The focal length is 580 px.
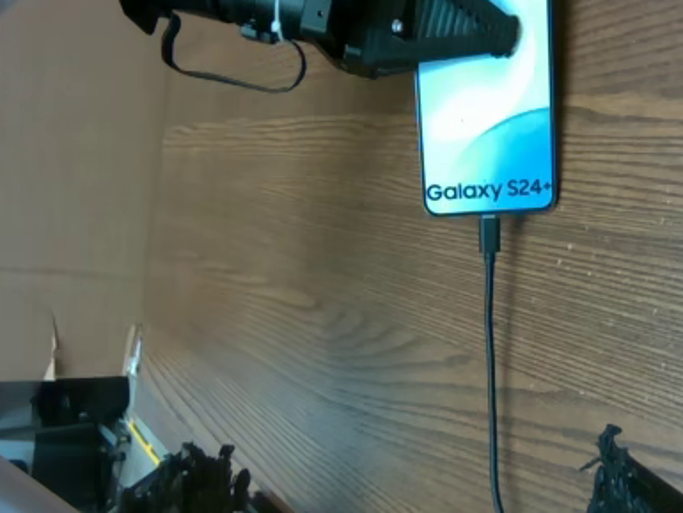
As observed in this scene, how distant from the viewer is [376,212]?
0.455m

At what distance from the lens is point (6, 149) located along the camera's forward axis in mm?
776

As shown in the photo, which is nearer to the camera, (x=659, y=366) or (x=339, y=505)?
(x=659, y=366)

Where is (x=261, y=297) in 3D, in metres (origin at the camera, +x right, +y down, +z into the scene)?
(-0.079, 0.042, 0.602)

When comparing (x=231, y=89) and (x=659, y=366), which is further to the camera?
(x=231, y=89)

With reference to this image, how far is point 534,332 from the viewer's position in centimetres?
32.5

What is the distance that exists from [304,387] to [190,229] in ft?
1.089

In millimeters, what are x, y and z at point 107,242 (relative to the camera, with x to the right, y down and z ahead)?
(-327, -19, 860)

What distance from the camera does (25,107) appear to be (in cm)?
78.3

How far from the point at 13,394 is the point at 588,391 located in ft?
10.874

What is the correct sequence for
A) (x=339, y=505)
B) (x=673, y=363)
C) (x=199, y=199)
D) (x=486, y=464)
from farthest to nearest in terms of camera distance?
(x=199, y=199) > (x=339, y=505) > (x=486, y=464) > (x=673, y=363)

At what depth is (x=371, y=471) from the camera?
43.9 cm

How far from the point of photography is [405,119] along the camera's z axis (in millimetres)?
434

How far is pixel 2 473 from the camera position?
0.307 m

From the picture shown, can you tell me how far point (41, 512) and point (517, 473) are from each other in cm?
25.9

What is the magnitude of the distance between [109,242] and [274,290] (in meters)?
0.386

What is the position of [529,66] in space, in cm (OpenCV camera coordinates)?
(10.3, -10.4, 30.6)

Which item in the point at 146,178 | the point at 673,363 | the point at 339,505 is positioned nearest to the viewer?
the point at 673,363

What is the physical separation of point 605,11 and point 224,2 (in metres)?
0.206

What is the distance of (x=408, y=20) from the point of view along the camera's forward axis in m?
0.301

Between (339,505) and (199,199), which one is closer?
(339,505)

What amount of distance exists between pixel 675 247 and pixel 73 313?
789 millimetres

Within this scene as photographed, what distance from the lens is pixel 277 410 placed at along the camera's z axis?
55.9 cm
